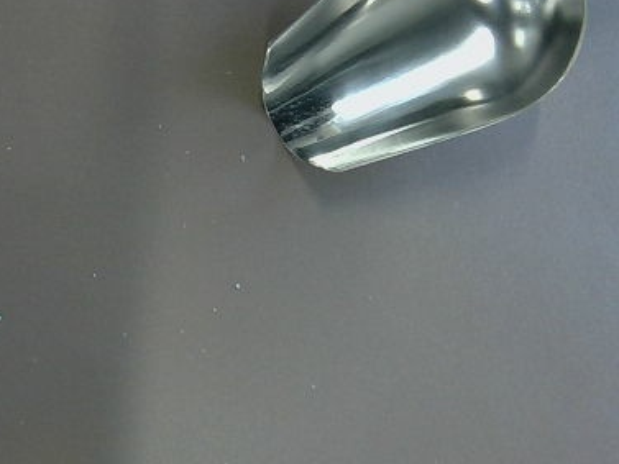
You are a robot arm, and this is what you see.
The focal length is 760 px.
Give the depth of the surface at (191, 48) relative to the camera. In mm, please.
Roughly 370 mm.
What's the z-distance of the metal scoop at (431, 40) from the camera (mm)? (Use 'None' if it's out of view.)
About 362 mm from the camera.
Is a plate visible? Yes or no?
No.
